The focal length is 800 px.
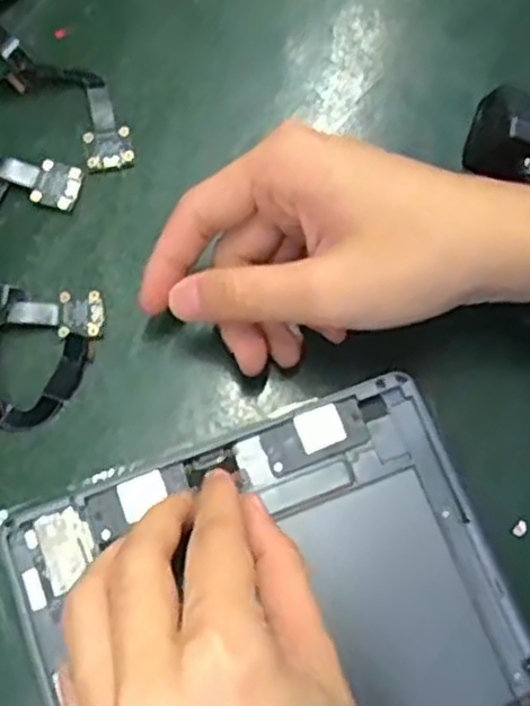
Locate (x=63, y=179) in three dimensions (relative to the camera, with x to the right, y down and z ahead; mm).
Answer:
(-91, -78, 361)

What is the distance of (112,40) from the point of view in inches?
15.27

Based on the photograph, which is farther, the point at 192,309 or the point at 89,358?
the point at 89,358

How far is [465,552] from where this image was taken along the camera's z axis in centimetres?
30.0

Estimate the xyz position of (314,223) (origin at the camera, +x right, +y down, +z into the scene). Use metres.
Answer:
(0.018, -0.047, 0.291)

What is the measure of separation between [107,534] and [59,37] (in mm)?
238

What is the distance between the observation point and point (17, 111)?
1.232ft

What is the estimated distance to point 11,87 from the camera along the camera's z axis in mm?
376

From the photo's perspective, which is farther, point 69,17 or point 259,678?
point 69,17

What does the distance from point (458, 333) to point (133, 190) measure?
0.160 m

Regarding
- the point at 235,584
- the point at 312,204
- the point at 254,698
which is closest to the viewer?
the point at 254,698

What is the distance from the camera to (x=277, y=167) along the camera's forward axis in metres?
0.286

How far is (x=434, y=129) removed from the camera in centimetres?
38.6

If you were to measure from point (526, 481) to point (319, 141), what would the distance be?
0.539 feet

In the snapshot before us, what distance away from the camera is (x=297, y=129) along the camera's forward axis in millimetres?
285

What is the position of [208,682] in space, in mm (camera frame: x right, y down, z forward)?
(-14, 83, 202)

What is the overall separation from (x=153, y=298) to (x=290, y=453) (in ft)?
0.269

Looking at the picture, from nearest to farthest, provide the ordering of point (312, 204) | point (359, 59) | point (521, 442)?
point (312, 204) → point (521, 442) → point (359, 59)

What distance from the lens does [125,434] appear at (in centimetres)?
33.4

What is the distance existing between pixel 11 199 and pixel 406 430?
20.0 cm

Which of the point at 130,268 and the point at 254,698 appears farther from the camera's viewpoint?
the point at 130,268

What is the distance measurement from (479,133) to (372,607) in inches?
8.08

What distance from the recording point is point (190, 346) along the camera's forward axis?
343mm
